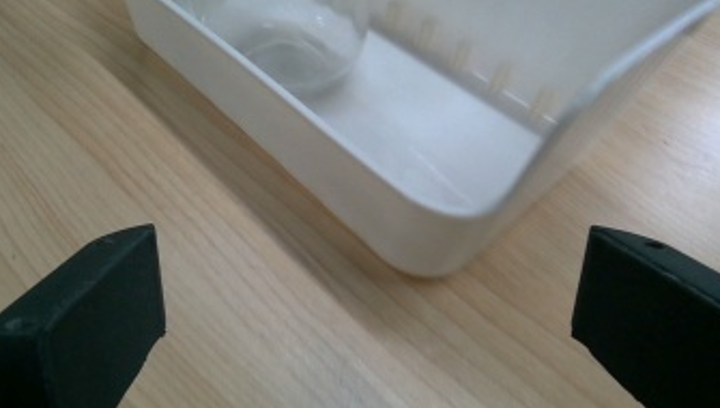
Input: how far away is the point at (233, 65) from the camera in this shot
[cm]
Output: 17.3
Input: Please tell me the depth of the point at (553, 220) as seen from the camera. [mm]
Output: 207
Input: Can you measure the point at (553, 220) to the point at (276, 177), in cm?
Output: 12.1
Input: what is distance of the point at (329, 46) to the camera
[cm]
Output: 20.7
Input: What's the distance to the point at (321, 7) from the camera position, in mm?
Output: 189
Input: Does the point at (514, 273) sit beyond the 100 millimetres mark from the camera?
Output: Yes
